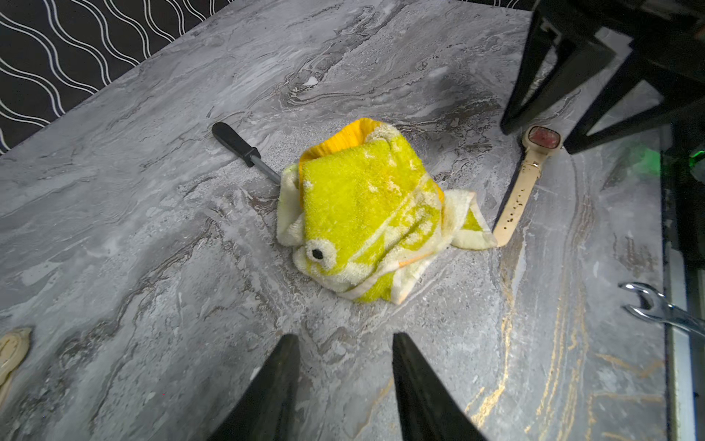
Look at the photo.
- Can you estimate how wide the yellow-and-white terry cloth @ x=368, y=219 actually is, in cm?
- About 12.3 cm.
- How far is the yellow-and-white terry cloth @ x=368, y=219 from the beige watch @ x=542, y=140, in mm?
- About 219 mm.
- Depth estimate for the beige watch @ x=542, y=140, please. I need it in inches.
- About 10.1 in.
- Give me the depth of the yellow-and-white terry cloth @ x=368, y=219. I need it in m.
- About 0.170 m.
